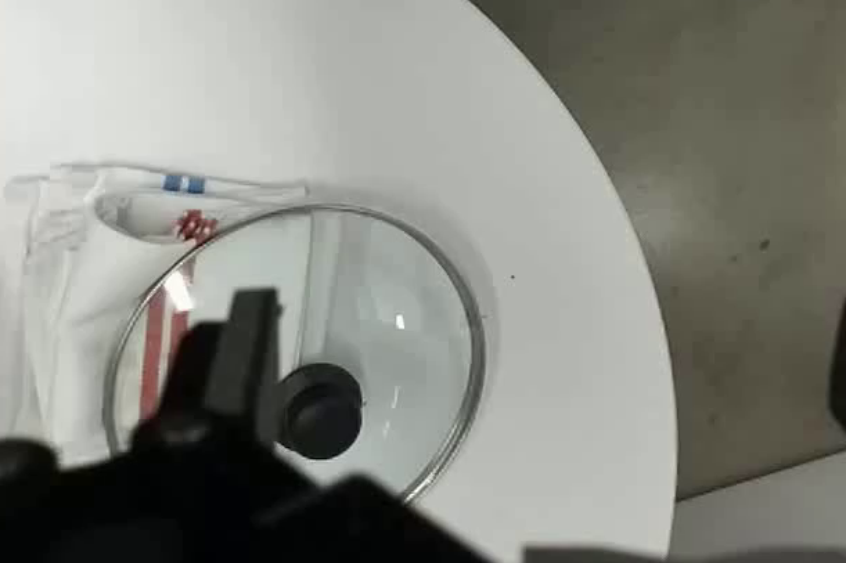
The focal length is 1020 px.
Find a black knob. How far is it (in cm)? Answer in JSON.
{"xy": [320, 390], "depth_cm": 60.1}
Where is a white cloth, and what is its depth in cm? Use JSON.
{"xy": [122, 217], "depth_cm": 57.7}
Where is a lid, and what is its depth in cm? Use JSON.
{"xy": [381, 328], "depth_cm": 66.4}
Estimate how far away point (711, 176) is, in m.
1.576
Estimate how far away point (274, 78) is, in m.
0.621
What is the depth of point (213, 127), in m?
0.620
